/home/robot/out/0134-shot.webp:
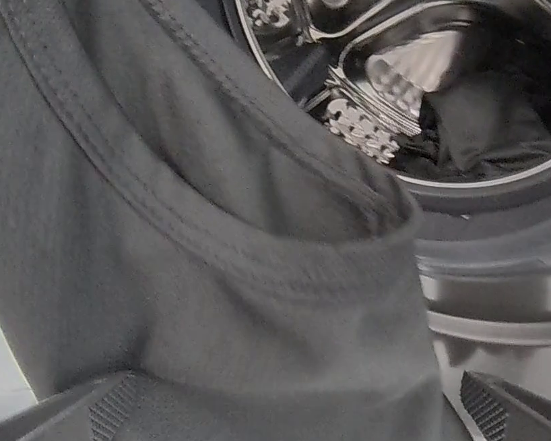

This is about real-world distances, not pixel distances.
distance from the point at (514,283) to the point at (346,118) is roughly 38 cm
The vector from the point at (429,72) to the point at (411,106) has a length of 6 cm.
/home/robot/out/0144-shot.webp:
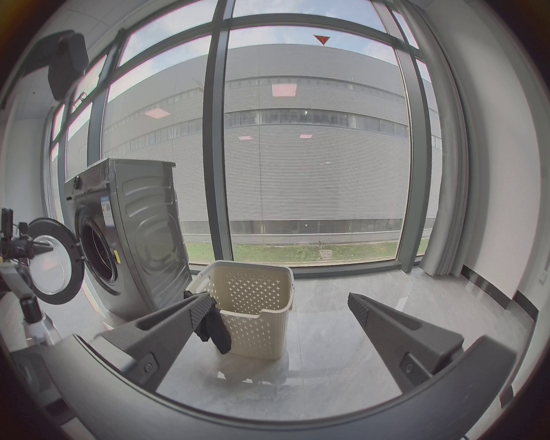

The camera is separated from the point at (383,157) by 85 cm.
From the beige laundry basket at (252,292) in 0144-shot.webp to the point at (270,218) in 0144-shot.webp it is 50 cm.
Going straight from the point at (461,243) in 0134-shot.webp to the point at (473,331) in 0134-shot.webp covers 9 cm.
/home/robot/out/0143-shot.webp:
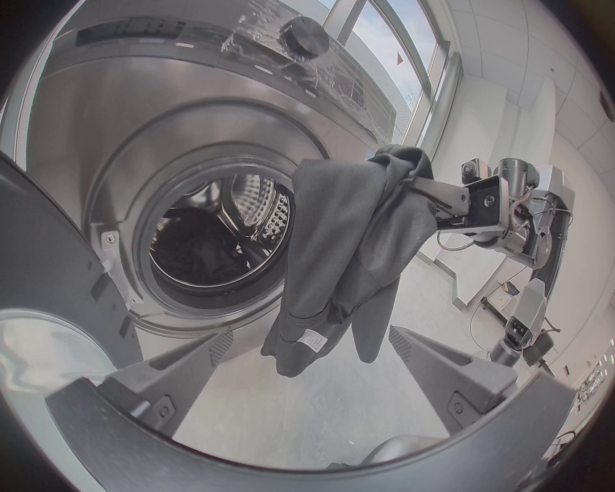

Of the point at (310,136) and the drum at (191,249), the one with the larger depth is the drum at (191,249).
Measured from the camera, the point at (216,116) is 14 cm away.
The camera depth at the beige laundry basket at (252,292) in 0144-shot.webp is 68 cm.
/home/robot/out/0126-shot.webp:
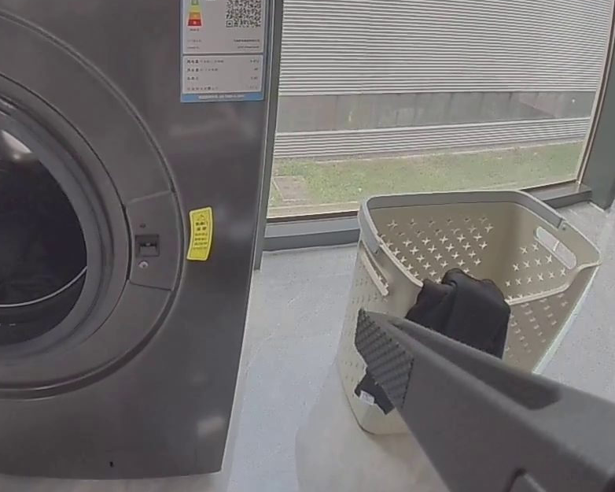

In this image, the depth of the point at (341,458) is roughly 72 cm.
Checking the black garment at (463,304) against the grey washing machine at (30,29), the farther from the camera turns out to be the black garment.
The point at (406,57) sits 104 cm from the camera.
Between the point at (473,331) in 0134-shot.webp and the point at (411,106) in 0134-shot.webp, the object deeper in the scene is the point at (411,106) in 0134-shot.webp.
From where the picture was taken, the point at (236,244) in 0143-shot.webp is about 57 cm away.
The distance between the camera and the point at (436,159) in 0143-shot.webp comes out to 164 cm.
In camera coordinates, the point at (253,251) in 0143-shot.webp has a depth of 56 cm.
